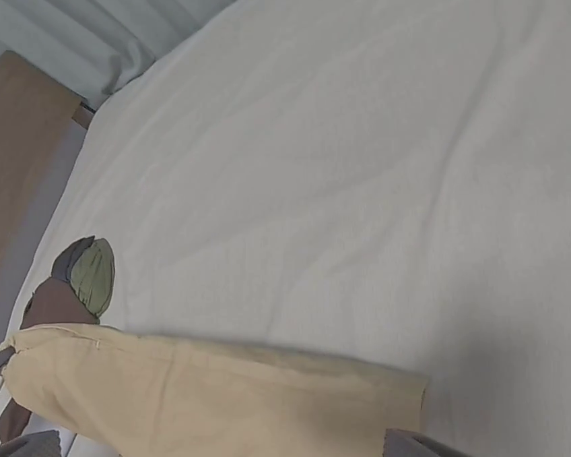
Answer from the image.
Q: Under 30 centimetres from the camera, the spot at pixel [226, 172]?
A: no
